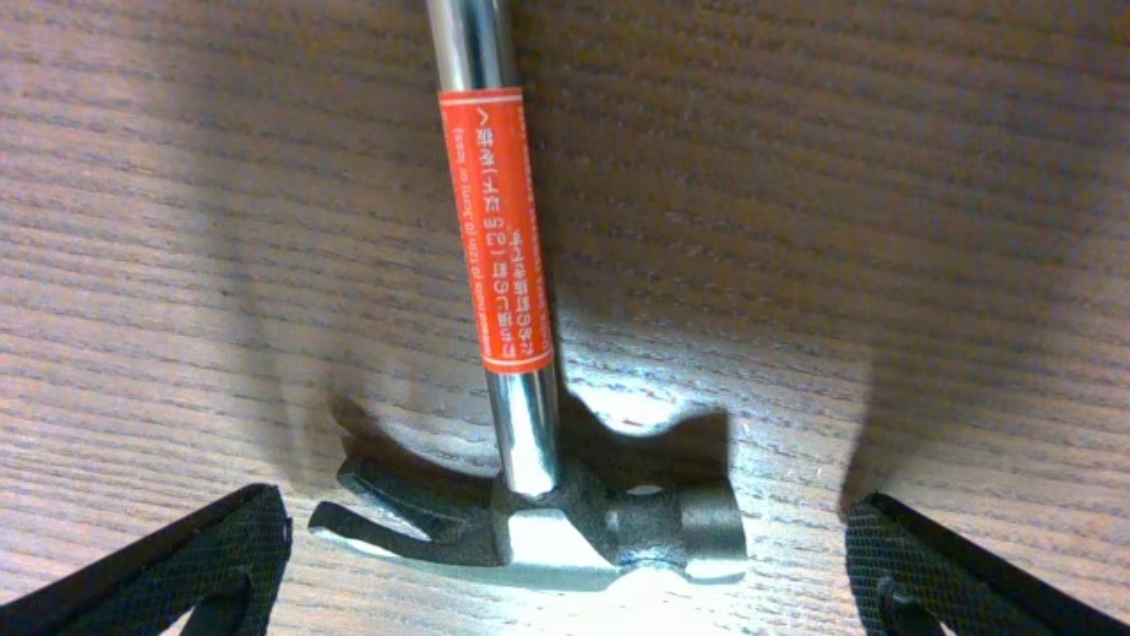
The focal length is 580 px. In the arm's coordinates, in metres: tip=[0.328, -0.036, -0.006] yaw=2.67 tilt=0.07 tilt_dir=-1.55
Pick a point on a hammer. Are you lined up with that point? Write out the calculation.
Hammer: pixel (539, 529)
Where the gripper would land: (563, 521)
Error right in the image: about -0.003 m
Error up in the image: about 0.006 m
Image right, in the arm's axes = (cos(yaw), sin(yaw)) = (cos(2.67), sin(2.67)) = (-0.891, 0.454)
Image up, in the arm's axes = (-sin(yaw), cos(yaw)) = (-0.454, -0.891)
Move = error right * image right + error up * image up = -0.003 * (-0.891, 0.454) + 0.006 * (-0.454, -0.891) = (0.000, -0.007) m
Target = tip + move = (0.328, -0.036) + (0.000, -0.007) = (0.328, -0.043) m
Length of the move = sqrt(0.000^2 + (-0.007)^2) = 0.007 m
Lined up (within 0.02 m)? 0.007 < 0.02, so yes
